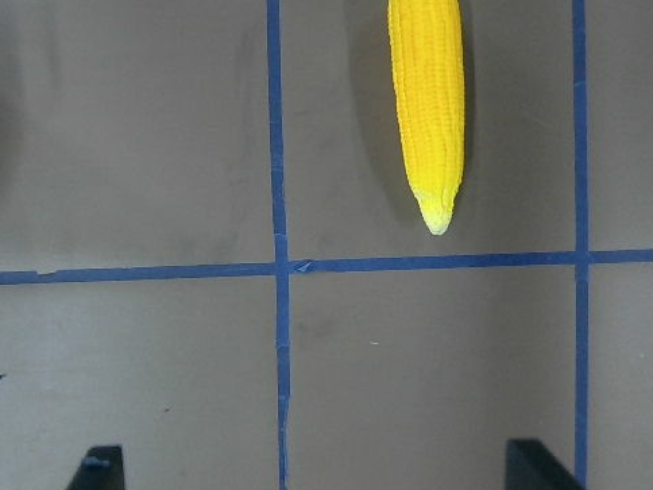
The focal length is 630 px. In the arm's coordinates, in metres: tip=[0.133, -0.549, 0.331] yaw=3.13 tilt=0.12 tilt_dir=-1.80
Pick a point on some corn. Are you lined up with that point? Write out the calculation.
Corn: pixel (425, 30)
Where the gripper would land: (273, 310)
Offset right in the picture ≈ 0.109 m
Offset up in the picture ≈ 0.198 m
Picture right, in the arm's axes = (cos(yaw), sin(yaw)) = (cos(3.13), sin(3.13)) = (-1.000, 0.012)
Picture up, in the arm's axes = (-sin(yaw), cos(yaw)) = (-0.012, -1.000)
Move = offset right * picture right + offset up * picture up = 0.109 * (-1.000, 0.012) + 0.198 * (-0.012, -1.000) = (-0.111, -0.197) m
Target = tip + move = (0.133, -0.549) + (-0.111, -0.197) = (0.022, -0.746) m
Length of the move = sqrt((-0.111)^2 + (-0.197)^2) = 0.226 m
Lined up (within 0.02 m)? 0.226 >= 0.02, so no
